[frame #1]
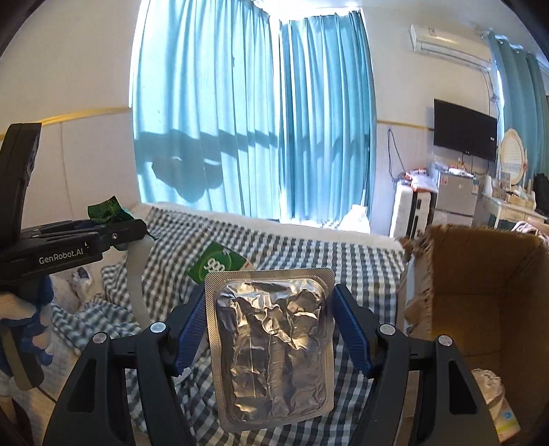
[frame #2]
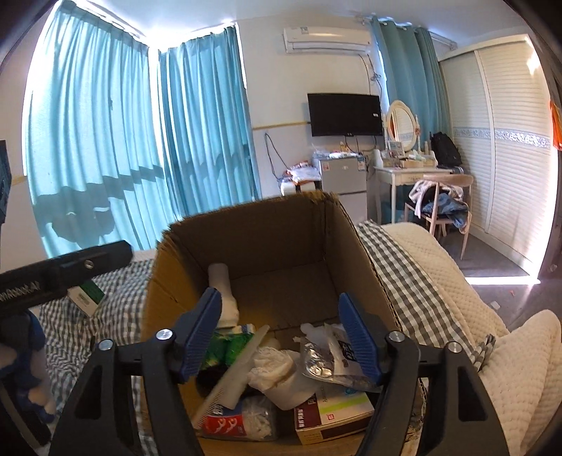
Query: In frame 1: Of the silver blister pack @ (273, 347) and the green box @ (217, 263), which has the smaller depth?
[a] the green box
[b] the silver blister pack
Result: b
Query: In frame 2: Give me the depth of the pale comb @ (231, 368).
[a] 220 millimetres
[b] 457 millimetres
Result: a
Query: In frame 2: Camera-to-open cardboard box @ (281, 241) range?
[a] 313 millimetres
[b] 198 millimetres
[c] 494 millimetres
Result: a
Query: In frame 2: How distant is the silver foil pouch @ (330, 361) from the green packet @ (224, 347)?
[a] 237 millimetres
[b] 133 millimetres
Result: b
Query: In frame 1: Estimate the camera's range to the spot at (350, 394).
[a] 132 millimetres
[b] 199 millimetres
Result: b
